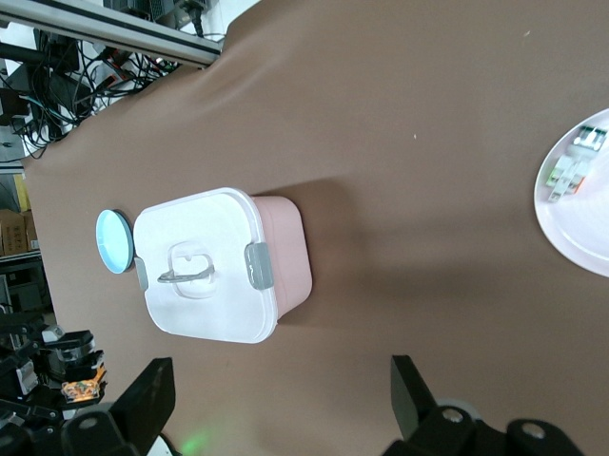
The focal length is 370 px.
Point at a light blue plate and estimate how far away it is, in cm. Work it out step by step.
Pixel: (115, 239)
Opposite edges: (111, 210), (118, 272)
Size in the image = sqrt((118 - 111)**2 + (272 - 210)**2) = 62 px
Actual size ~ 18.4 cm
Depth = focal length * actual size / size in the image = 370 * 18.4 / 62 = 109.8 cm
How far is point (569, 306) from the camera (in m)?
0.433
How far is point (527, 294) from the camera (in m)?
0.457
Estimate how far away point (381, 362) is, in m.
0.599
